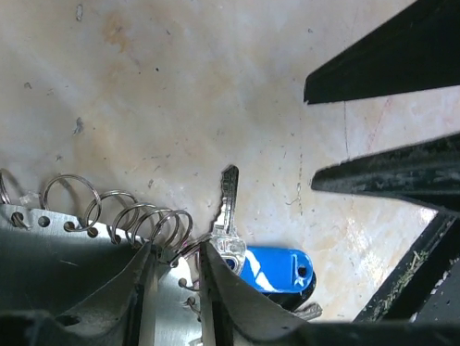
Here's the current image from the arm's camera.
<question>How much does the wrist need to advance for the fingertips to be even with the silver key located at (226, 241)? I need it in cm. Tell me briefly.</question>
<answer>1.7 centimeters in the pointing direction.</answer>
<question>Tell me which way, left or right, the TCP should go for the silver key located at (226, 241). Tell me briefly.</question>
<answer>From what I can see, right.</answer>
